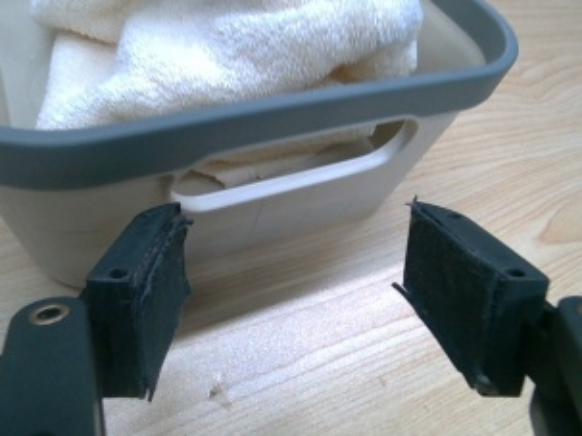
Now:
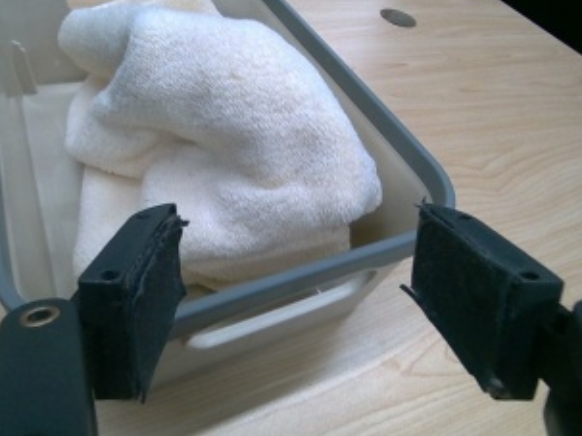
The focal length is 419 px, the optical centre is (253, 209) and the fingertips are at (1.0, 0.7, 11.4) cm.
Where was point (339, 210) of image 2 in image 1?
[375, 23]
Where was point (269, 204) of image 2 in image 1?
[282, 24]
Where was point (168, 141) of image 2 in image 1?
out of view
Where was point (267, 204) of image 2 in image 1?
[279, 24]
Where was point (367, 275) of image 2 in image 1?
[406, 135]
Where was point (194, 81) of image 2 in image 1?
out of view
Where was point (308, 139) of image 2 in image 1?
out of view
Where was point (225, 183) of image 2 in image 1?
[224, 16]
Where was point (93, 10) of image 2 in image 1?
out of view
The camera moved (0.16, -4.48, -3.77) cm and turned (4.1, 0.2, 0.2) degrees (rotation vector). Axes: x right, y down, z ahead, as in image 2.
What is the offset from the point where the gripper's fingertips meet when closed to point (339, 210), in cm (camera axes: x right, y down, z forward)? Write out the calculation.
Same point in image 1: (375, 23)
Lens distortion: small
Without the rotation = (375, 23) rotated by (-4.1, -0.2, -0.2) degrees = (369, 58)
Disparity in y = 58 - 210 = -152 px
Pixels from centre = 58 - 209 = -151 px
Depth = (focal length * move down - pixels from centre * move ahead) / disparity = (419 * (-4.48) - (-151) * (-3.77)) / (-152) = (-1877.12 - 569.27) / (-152) = -2446.39 / (-152) = 16.1 cm
Right of the camera = (x - centre x) * depth / focal length = (339 - 253) * 16.1 / 419 = 3.3 cm
Down from the camera = (y - centre y) * depth / focal length = (210 - 209) * 16.1 / 419 = 0.0 cm
From the fingertips = (right, down, depth) - fingertips = (3.3, 0.0, 16.1) - (1.0, 0.7, 11.4) = (2.3, -0.7, 4.7) cm
Is that point where the fingertips would close? no
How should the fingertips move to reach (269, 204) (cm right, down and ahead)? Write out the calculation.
Same point in image 1: (282, 24)
Lens distortion: small
Without the rotation = (282, 24) rotated by (-4.1, -0.2, -0.2) degrees = (279, 59)
Disparity in y = 59 - 204 = -145 px
Pixels from centre = 59 - 209 = -150 px
Depth = (focal length * move down - pixels from centre * move ahead) / disparity = (419 * (-4.48) - (-150) * (-3.77)) / (-145) = (-1877.12 - 565.5) / (-145) = -2442.62 / (-145) = 16.8 cm
Right of the camera = (x - centre x) * depth / focal length = (269 - 253) * 16.8 / 419 = 0.6 cm
Down from the camera = (y - centre y) * depth / focal length = (204 - 209) * 16.8 / 419 = -0.2 cm
From the fingertips = (right, down, depth) - fingertips = (0.6, -0.2, 16.8) - (1.0, 0.7, 11.4) = (-0.4, -0.9, 5.4) cm
Is that point where the fingertips would close? no
